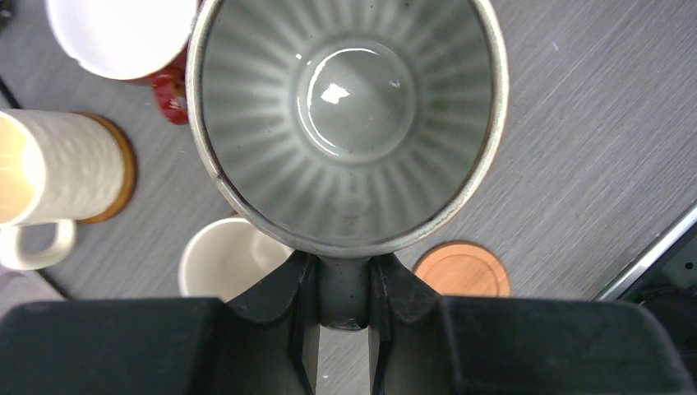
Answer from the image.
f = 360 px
**Which one is more distant from the lens: point (166, 175) or point (87, 158)?
A) point (87, 158)
B) point (166, 175)**
B) point (166, 175)

**What's the camera's distance to point (597, 122)?
A) 8.7 inches
B) 23.9 inches
C) 12.2 inches
D) 17.1 inches**
C) 12.2 inches

**What is the range offset of point (604, 146) behind point (426, 197)?
A) 3.8 inches
B) 1.9 inches
C) 7.7 inches**
C) 7.7 inches

**Of point (363, 265) and point (153, 50), which lies nearer to the camera?
A) point (363, 265)
B) point (153, 50)**
A) point (363, 265)

